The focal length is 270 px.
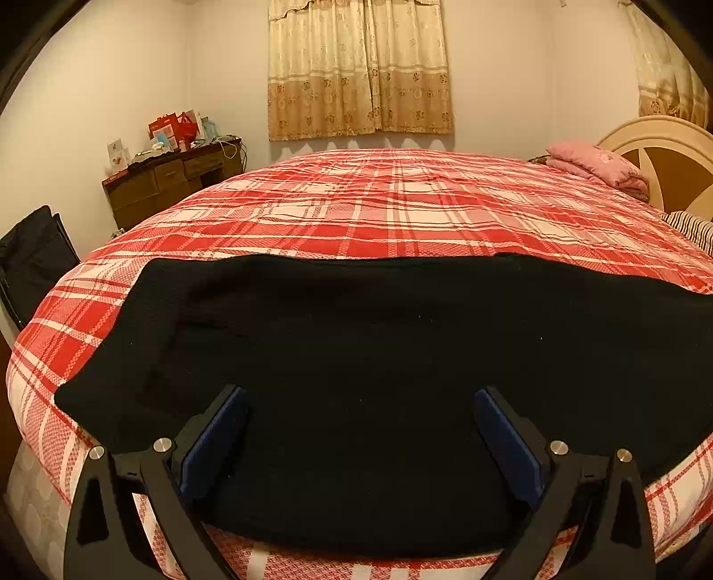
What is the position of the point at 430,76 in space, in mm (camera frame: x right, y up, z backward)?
(546, 1772, -1498)

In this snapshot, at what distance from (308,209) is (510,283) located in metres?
0.246

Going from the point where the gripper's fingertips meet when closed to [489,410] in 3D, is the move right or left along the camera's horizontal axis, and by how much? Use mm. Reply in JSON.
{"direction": "right", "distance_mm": 48}

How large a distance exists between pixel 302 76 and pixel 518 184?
2.090 m

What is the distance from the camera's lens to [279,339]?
120 millimetres

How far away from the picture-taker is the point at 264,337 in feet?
0.394

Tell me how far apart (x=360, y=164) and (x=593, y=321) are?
2.258 feet

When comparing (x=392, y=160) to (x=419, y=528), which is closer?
(x=419, y=528)

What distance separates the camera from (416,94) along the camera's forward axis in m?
1.610

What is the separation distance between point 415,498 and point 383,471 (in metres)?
0.016

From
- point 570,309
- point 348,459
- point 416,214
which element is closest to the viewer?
point 348,459

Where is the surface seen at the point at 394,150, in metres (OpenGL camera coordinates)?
(0.156, 0.703, -1.080)

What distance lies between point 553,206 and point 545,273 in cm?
32.5

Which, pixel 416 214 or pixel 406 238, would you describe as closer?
pixel 406 238

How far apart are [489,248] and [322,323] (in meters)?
0.166

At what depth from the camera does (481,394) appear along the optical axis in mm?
95

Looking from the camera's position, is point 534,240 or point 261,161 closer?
point 534,240

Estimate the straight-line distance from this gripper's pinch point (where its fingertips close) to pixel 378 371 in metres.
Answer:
0.021

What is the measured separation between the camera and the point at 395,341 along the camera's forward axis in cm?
12.1

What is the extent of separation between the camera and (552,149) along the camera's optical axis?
1.055 metres

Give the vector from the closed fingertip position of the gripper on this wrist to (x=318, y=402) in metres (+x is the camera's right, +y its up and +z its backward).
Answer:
(-0.016, -0.003, 0.026)

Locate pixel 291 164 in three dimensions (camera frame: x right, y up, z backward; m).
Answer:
(-0.183, 0.383, -0.651)

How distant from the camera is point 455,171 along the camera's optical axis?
56.9 cm

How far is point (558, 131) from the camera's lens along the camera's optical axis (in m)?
1.525

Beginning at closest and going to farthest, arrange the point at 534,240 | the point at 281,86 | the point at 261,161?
1. the point at 534,240
2. the point at 281,86
3. the point at 261,161

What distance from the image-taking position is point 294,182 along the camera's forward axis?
457 millimetres

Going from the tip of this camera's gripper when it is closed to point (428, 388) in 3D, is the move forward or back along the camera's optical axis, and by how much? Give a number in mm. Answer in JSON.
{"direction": "back", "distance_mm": 23}
